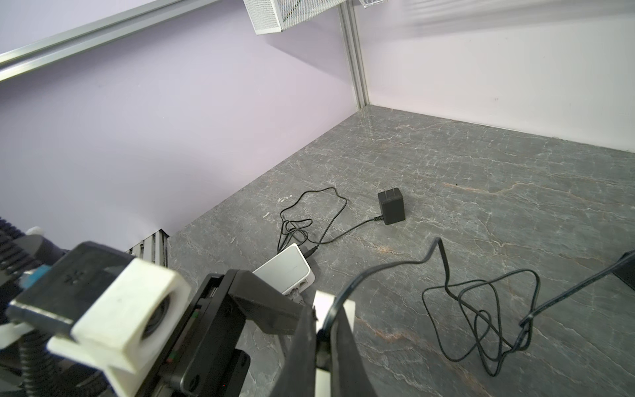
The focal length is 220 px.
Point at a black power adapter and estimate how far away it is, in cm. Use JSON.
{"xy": [391, 199], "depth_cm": 34.9}
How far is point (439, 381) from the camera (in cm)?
22.3
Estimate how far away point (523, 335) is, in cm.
22.7
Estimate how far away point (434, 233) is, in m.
0.340
